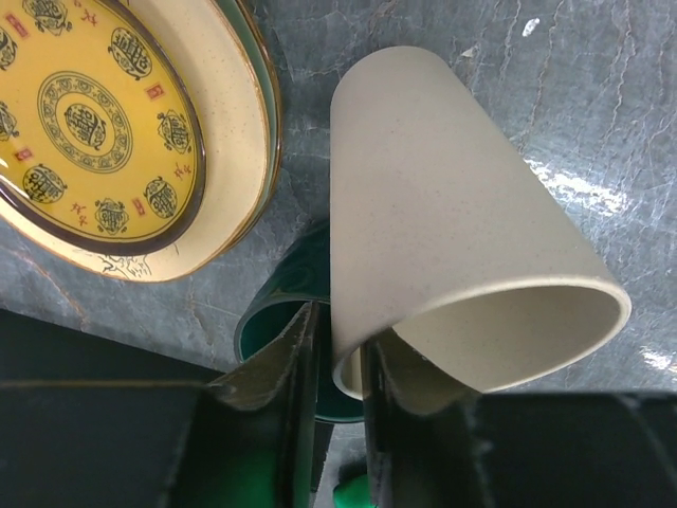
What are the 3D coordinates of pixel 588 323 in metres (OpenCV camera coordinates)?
(0.077, 0.021, 0.130)

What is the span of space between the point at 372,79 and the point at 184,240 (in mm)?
143

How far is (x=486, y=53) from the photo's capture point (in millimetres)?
191

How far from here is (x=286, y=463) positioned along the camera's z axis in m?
0.061

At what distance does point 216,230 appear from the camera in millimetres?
230

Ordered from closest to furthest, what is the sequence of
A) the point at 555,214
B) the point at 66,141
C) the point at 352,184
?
the point at 555,214 < the point at 352,184 < the point at 66,141

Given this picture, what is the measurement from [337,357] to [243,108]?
0.129m

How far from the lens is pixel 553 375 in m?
0.286

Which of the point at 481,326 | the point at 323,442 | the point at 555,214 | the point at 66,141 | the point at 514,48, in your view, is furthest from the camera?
the point at 323,442

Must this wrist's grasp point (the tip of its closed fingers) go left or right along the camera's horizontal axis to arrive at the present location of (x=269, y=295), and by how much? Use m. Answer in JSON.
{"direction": "left", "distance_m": 0.033}

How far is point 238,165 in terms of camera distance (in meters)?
0.208

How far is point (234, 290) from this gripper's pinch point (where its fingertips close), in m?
0.175

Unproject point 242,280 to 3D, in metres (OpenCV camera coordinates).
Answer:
(-0.073, 0.018, 0.298)

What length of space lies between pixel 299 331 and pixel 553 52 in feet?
0.563

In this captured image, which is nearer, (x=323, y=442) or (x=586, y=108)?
(x=586, y=108)

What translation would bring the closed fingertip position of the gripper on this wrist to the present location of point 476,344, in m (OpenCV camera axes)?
(0.053, 0.016, 0.013)

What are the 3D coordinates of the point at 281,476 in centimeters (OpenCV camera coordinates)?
(-1.0, 3.5, 6.5)

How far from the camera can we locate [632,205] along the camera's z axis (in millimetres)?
215

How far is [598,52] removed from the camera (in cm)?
18.1

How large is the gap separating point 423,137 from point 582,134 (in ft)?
0.372

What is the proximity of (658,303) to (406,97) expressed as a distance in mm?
204

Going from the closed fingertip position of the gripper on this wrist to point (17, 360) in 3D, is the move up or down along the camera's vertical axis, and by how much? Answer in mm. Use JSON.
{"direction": "down", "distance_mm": 68}

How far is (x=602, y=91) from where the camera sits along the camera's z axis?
0.189 metres

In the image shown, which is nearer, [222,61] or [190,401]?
[190,401]

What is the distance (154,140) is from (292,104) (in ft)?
0.250

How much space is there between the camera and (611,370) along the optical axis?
0.905 ft
